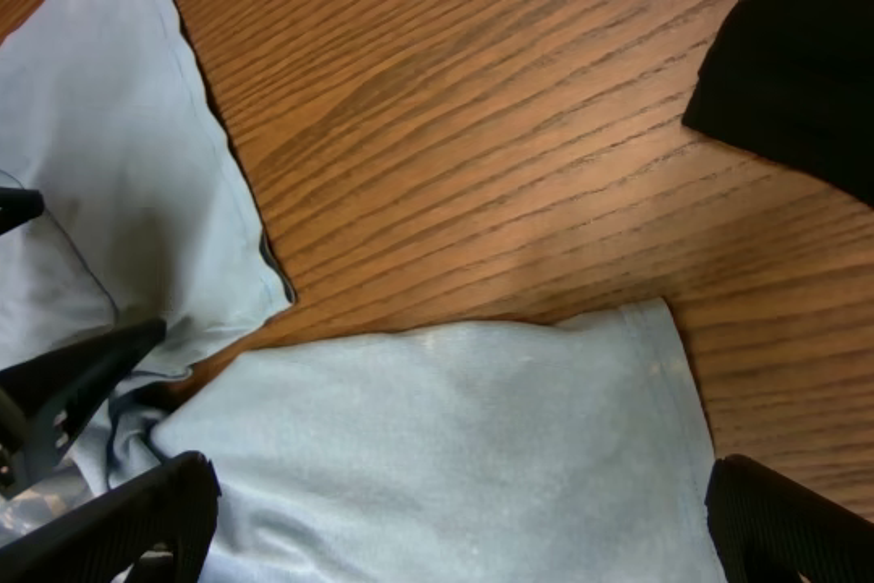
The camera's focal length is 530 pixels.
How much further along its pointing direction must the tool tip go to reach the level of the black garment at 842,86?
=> 3.6 in.
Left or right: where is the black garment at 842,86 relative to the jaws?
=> Right.
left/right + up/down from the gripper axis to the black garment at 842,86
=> 4.4 in right, then 2.4 in up.
